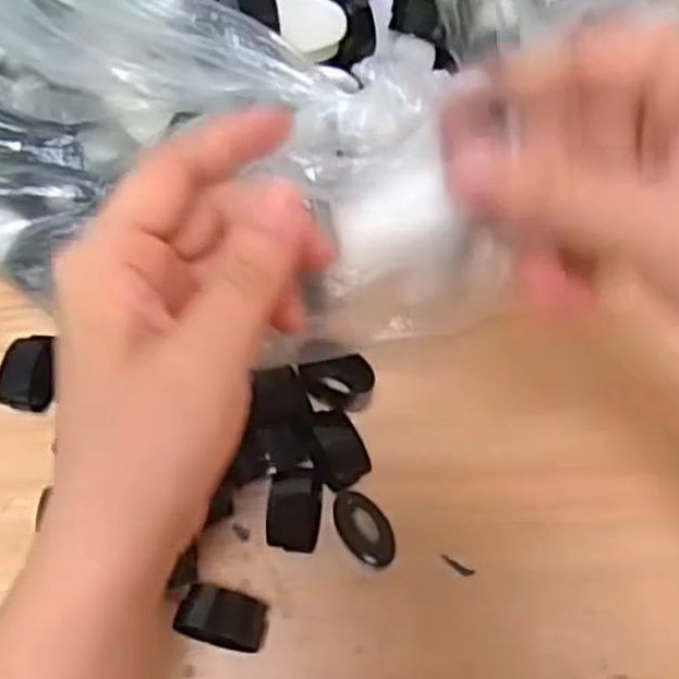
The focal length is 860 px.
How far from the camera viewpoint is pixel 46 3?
311mm

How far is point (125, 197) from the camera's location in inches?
9.17

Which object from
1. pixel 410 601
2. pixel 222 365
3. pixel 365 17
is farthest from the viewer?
pixel 365 17

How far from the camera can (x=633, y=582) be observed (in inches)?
13.24

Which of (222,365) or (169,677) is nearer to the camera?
(222,365)

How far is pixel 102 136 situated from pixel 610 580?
0.912 ft

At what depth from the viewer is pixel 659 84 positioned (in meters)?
0.201

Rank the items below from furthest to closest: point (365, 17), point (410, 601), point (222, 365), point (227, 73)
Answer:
point (365, 17), point (410, 601), point (227, 73), point (222, 365)

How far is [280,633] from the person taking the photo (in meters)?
0.331

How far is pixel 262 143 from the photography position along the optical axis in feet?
0.854

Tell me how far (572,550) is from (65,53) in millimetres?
269

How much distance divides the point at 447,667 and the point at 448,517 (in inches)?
2.31

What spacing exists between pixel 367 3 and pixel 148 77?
0.127 meters

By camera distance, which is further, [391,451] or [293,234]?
[391,451]

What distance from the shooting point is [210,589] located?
0.335 metres

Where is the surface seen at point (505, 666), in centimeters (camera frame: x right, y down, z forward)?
(6.4, 12.6, 32.6)

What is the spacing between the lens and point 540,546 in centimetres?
34.1

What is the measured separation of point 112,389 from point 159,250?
4.3 cm

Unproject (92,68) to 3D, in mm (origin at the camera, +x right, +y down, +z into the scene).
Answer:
(-88, -96, 311)

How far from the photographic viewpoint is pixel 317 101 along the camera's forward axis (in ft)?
0.973

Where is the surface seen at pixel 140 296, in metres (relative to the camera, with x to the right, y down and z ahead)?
(-0.052, -0.011, 0.225)

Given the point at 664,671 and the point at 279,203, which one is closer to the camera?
the point at 279,203

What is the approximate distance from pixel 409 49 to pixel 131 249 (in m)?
0.200
